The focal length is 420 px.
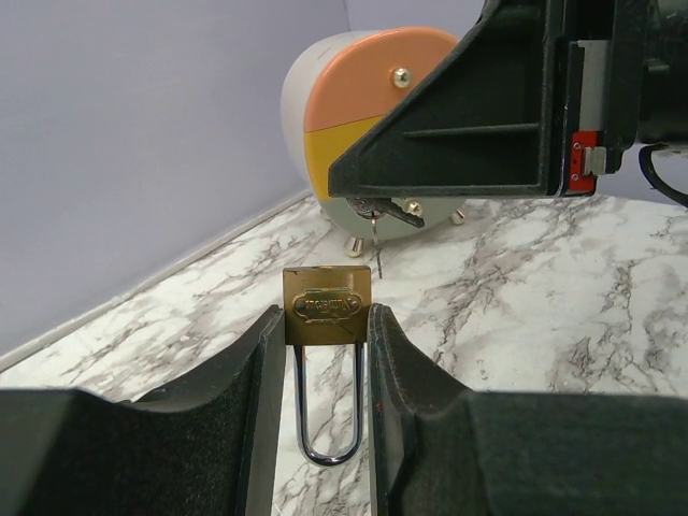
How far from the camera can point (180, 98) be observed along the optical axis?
1.917 ft

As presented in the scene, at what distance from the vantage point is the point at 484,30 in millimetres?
150

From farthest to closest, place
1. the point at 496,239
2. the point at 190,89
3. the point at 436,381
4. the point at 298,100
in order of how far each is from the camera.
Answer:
the point at 190,89, the point at 496,239, the point at 298,100, the point at 436,381

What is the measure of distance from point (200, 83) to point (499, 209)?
46.4 cm

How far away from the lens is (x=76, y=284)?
550 mm

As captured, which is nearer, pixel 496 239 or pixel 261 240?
pixel 496 239

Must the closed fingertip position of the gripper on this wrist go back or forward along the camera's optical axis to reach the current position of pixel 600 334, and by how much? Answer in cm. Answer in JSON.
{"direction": "forward", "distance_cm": 22.8}

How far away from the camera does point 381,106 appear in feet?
1.489

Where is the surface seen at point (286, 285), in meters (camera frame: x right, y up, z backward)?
(-0.020, -0.007, -0.140)

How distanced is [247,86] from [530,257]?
487 mm

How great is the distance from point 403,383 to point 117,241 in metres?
0.596

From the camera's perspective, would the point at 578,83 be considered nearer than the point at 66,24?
Yes

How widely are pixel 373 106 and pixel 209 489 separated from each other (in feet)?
1.516

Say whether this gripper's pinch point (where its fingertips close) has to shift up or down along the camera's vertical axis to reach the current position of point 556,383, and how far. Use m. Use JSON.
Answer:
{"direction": "down", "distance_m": 0.079}

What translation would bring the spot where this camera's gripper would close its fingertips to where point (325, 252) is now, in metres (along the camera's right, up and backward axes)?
(-0.024, 0.034, -0.432)

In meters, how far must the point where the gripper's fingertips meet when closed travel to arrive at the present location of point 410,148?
0.072

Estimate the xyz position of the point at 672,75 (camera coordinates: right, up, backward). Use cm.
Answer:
(10.9, 6.3, -14.1)

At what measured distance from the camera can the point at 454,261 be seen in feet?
1.677

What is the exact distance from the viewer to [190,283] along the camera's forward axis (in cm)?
57.0

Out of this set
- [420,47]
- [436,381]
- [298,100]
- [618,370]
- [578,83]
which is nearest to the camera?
[436,381]

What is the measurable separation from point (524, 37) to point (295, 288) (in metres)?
0.122

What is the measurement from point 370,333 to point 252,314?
1.238 feet

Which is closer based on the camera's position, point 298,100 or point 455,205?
point 298,100

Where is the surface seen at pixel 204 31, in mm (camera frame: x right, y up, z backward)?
(-200, 324, -583)

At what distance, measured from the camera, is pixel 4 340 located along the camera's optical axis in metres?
0.505

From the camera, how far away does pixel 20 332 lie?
1.692 feet

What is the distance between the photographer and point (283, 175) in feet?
2.483
